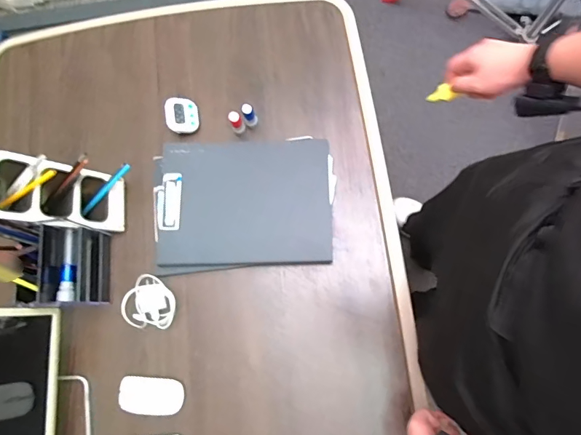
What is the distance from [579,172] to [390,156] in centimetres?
117.9

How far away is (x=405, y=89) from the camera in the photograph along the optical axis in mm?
1599

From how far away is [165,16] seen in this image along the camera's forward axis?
908 mm

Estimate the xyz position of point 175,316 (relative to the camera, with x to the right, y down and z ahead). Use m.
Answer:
(-0.208, 0.179, 0.754)

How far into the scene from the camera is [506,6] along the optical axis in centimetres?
153.6

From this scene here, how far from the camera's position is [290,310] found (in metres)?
0.752

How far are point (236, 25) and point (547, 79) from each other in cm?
61.1

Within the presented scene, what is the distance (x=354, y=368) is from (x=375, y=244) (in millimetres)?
220

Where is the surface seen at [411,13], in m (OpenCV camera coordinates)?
(0.476, -0.802, 1.641)

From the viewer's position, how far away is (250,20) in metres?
0.882

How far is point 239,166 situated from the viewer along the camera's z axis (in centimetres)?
78.1

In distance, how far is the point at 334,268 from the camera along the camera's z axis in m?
0.753

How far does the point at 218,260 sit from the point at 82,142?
398 millimetres

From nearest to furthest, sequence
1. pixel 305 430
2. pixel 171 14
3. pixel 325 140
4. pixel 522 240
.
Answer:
pixel 522 240, pixel 305 430, pixel 325 140, pixel 171 14

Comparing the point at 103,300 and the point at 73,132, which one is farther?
the point at 73,132

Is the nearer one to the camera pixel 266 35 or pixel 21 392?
pixel 21 392

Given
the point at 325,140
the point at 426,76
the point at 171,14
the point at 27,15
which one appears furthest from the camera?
the point at 27,15

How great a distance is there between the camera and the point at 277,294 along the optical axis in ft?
2.480

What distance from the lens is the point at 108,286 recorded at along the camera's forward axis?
0.782m

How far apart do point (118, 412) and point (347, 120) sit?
675 mm

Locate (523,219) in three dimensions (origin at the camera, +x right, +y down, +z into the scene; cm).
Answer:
(23.2, 0.2, 41.7)

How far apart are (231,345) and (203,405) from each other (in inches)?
4.27
